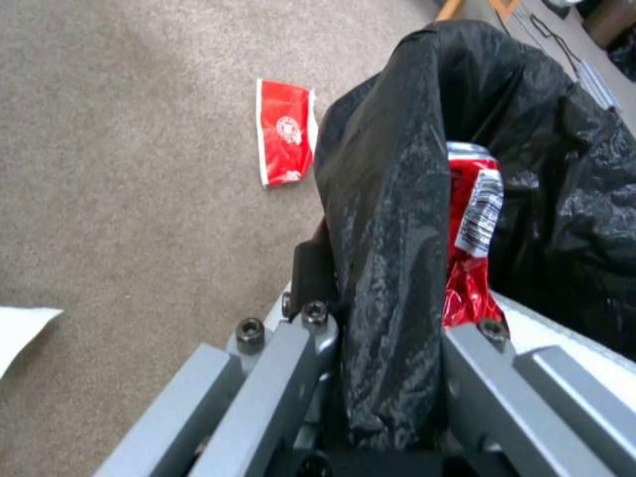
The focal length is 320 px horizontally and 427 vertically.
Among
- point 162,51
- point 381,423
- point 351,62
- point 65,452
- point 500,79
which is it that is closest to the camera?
point 381,423

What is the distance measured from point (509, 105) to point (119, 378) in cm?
36.7

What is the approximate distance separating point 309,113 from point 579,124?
39.0 centimetres

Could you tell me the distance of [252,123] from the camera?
20.84 inches

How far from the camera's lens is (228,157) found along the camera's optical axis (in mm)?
482

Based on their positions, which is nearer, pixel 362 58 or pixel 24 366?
pixel 24 366

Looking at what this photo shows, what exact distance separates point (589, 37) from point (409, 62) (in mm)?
3070

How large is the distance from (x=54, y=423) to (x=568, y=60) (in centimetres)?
229.4

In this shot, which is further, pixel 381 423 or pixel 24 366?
pixel 24 366

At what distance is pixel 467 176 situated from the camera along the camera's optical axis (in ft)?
0.432

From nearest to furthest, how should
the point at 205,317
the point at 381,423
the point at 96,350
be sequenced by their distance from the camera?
the point at 381,423 → the point at 96,350 → the point at 205,317

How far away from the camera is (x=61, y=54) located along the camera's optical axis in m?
0.423

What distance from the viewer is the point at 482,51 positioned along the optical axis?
0.143m

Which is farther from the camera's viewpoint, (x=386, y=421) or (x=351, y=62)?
(x=351, y=62)

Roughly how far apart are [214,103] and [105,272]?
25.6cm

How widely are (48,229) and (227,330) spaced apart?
205 mm

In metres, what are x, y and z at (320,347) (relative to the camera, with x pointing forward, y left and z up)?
(0.090, -0.001, -0.023)

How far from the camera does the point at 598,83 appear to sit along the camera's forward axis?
5.329 feet

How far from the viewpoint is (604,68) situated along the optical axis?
6.728 feet

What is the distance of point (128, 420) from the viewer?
0.310 metres

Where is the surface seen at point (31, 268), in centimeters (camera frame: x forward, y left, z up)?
(32.1, 28.6, -2.2)

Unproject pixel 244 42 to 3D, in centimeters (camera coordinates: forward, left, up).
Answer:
(59.7, 13.6, 27.4)

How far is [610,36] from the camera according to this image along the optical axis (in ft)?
7.368
